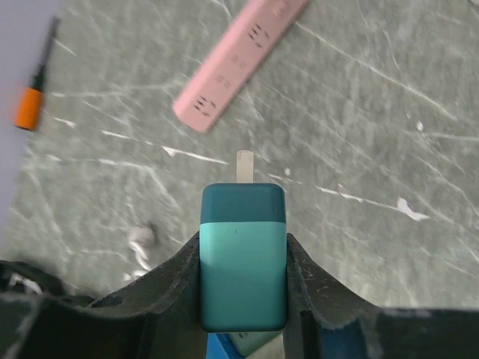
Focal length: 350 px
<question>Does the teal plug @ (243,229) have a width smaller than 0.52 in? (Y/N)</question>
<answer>N</answer>
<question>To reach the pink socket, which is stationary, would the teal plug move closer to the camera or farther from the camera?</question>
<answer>farther</answer>
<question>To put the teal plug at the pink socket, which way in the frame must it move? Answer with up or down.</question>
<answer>up</answer>
